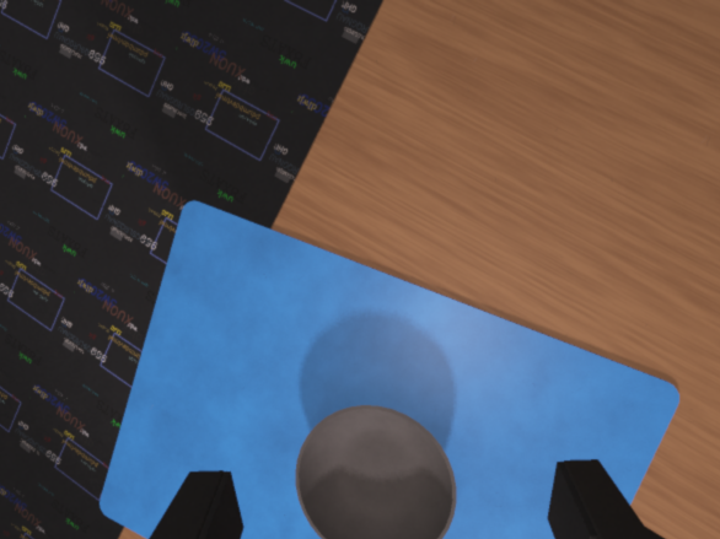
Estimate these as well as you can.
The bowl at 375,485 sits 29.1 centimetres from the gripper's fingertips.
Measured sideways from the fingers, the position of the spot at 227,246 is 13.8 centimetres left.
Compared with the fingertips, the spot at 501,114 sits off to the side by 8.8 centimetres right.
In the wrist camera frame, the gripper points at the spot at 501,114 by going up.
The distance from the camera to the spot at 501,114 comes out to 35.5 centimetres.
